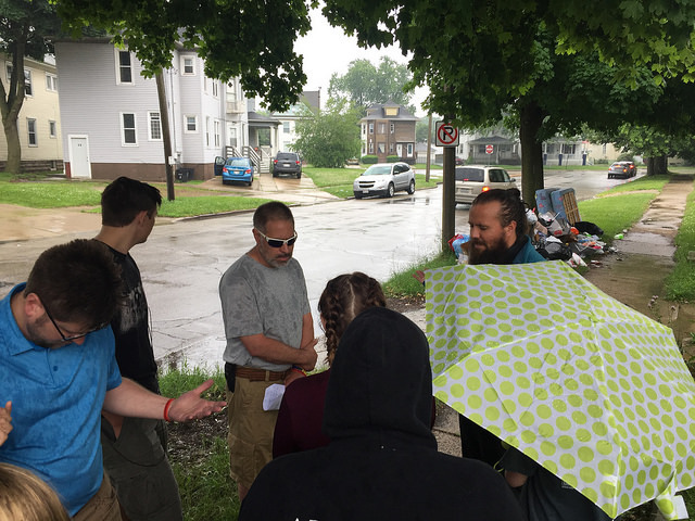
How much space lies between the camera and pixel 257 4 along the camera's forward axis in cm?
589

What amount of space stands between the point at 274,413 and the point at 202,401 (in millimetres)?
758

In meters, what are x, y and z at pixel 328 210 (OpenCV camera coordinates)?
(-0.85, -2.26, 24.53)

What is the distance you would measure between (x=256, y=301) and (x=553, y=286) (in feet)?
5.44

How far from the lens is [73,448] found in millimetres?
2062

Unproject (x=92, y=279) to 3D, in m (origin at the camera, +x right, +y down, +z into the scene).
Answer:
(-0.91, 0.07, 1.95)

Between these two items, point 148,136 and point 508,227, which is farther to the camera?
point 148,136

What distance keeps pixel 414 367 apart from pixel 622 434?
0.89 meters

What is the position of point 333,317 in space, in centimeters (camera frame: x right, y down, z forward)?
(-6, 24, 227)

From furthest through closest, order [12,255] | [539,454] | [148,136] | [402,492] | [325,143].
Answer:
[325,143]
[148,136]
[12,255]
[539,454]
[402,492]

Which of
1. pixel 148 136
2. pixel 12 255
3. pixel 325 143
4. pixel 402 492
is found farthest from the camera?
pixel 325 143

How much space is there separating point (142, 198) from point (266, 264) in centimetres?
80

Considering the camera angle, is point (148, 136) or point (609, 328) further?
point (148, 136)

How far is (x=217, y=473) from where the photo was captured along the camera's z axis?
408 cm

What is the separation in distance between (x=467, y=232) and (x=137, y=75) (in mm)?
23992

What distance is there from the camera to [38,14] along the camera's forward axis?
99.0 ft

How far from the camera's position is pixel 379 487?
131 cm

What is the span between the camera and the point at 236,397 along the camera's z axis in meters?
3.24

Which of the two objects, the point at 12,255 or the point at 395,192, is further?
the point at 395,192

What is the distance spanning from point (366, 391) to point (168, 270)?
35.4 feet

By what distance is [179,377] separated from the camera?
568 centimetres

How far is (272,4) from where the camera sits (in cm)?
579

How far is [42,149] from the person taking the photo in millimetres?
38625
